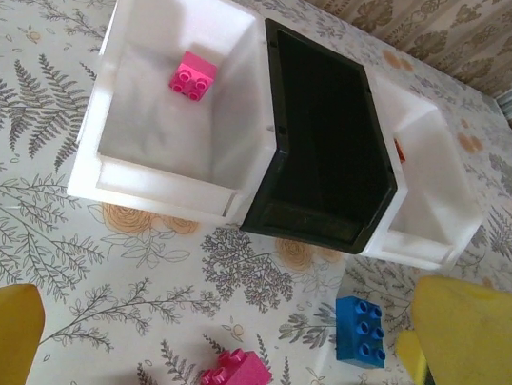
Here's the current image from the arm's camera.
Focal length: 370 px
Question: How wide should I open the fingers to get around the blue brick?
Answer: Roughly 0.037 meters.

Question: Which is closer to the camera if you compare the blue brick and the pink lego at <240, 372>?
Answer: The pink lego.

